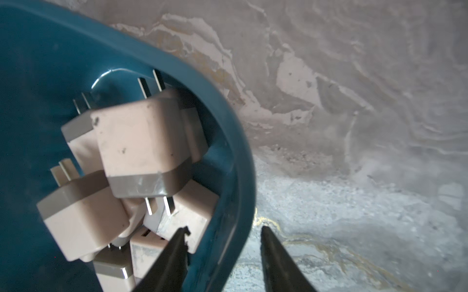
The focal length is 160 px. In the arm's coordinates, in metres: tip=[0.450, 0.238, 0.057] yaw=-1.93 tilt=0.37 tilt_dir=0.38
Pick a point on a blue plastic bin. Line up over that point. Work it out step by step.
Blue plastic bin: at (64, 56)
Spot straight below the gripper: (239, 202)
Offset right in the picture ~ -0.109 m
Offset up in the picture ~ 0.099 m
Picture right, in the arm's axes = (cos(yaw), sin(yaw)) = (cos(-1.93), sin(-1.93)) = (-0.352, -0.936)
Picture up, in the arm's axes = (-sin(yaw), cos(yaw)) = (0.936, -0.352)
Move = offset right * picture right + offset up * picture up = -0.109 * (-0.352, -0.936) + 0.099 * (0.936, -0.352) = (0.131, 0.067) m
Target = tip + move = (0.450, 0.238) + (0.131, 0.067) = (0.581, 0.305) m
Distance to move = sqrt(0.131**2 + 0.067**2) = 0.147 m
Lined up to begin with (within 0.02 m)? 0.147 >= 0.02, so no
